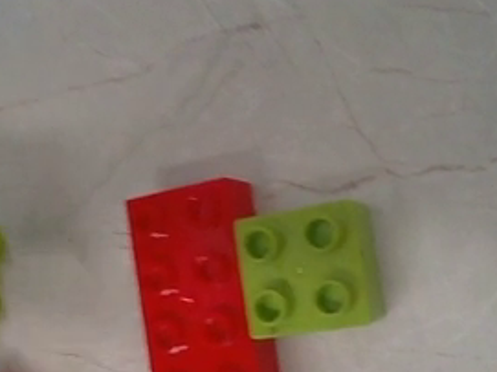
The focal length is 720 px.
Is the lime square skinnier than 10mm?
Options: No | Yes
No
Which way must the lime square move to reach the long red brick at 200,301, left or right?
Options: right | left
left
